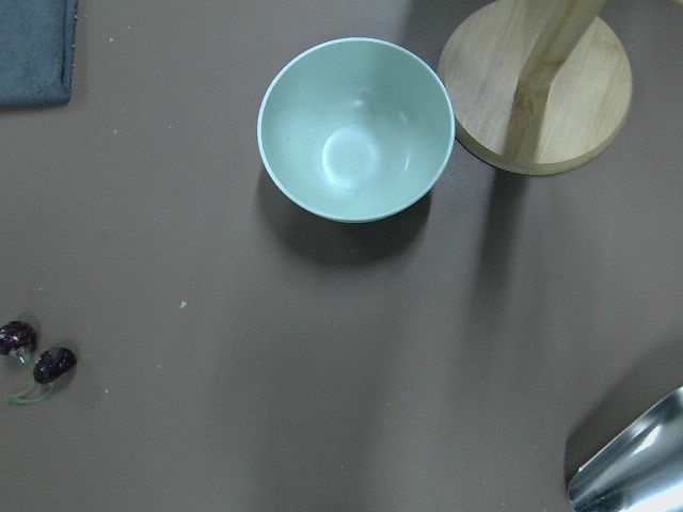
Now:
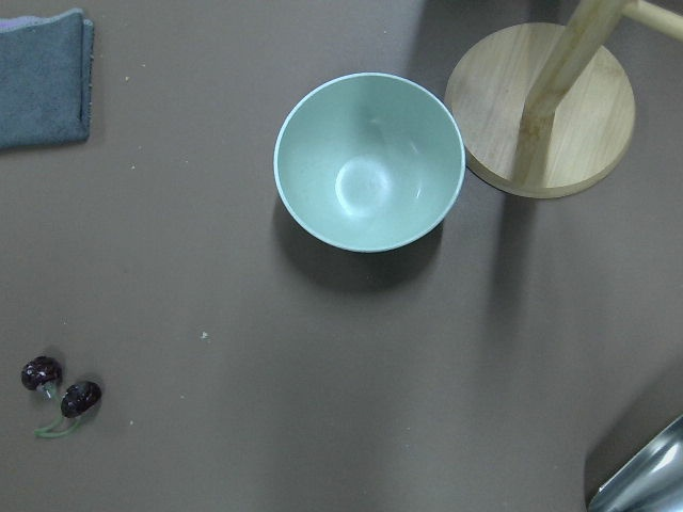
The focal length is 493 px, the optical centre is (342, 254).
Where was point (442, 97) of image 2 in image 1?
[434, 67]
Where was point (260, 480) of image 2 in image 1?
[236, 452]
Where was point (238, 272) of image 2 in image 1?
[220, 241]
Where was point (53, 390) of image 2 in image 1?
[27, 356]
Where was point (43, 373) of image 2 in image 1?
[16, 338]
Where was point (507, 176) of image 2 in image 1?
[498, 151]
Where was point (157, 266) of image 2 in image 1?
[137, 233]
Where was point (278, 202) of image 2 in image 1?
[262, 169]
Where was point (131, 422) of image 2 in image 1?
[106, 391]
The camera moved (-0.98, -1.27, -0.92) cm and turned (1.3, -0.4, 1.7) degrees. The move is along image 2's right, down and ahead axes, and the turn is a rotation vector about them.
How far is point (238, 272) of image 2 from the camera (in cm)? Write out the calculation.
In image 1: (220, 241)
Lens distortion: small
With the camera's turn undone = (220, 241) rotated by (-1.3, 0.4, -1.7) degrees = (224, 256)
Disparity in y = 256 - 272 = -16 px
Pixels from centre = 256 - 254 = 2 px
Depth = (focal length * move down - pixels from centre * move ahead) / disparity = (493 * (-1.27) - 2 * (-0.92)) / (-16) = (-626.11 - (-1.84)) / (-16) = -624.27 / (-16) = 39.0 cm
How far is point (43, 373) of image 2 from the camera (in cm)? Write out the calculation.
In image 1: (16, 338)
Lens distortion: small
With the camera's turn undone = (16, 338) rotated by (-1.3, 0.4, -1.7) degrees = (22, 359)
Disparity in x = 22 - 43 = -21 px
Pixels from centre = 22 - 342 = -320 px
Depth = (focal length * move right - pixels from centre * move ahead) / disparity = (493 * (-0.98) - (-320) * (-0.92)) / (-21) = (-483.14 - 294.4) / (-21) = -777.54 / (-21) = 37.0 cm
